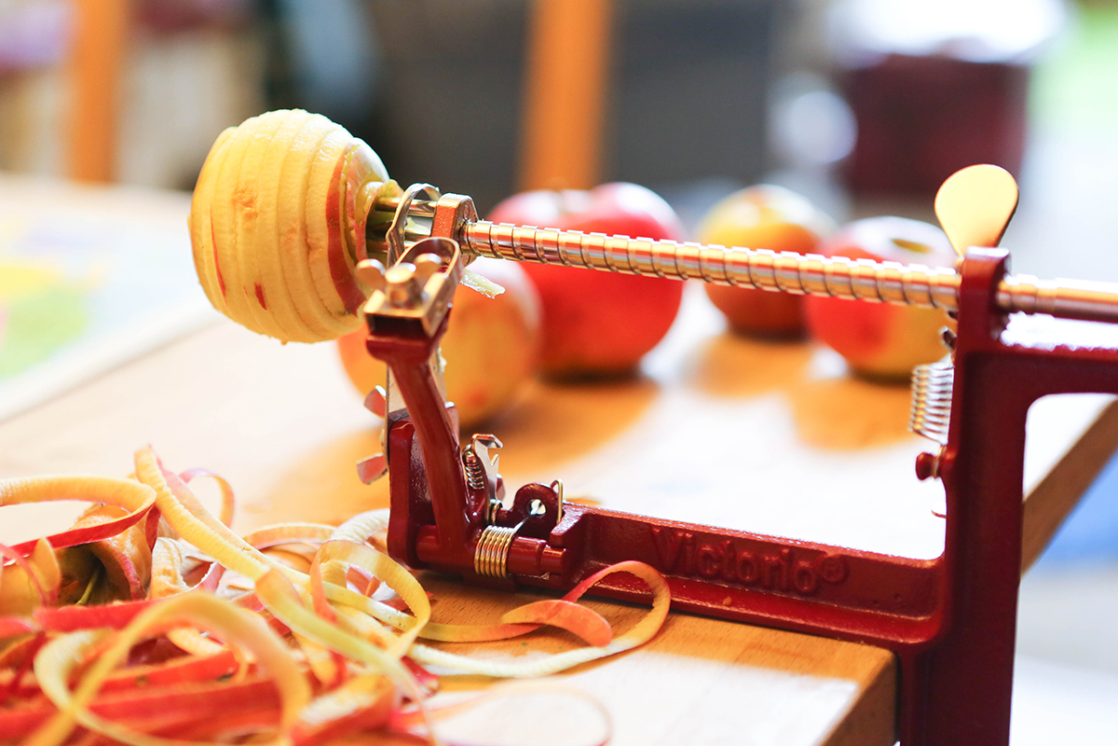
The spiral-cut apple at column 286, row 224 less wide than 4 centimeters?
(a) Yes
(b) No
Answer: (b)
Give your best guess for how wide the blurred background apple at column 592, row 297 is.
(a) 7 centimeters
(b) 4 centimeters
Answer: (a)
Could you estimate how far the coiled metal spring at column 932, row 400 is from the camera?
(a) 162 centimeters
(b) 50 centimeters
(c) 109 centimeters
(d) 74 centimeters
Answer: (b)
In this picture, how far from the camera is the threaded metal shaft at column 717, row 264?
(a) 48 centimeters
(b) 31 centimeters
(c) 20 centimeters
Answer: (a)
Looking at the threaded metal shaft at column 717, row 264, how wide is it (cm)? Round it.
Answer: 1 centimeter.
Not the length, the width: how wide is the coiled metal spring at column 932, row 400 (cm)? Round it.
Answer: 1 centimeter.
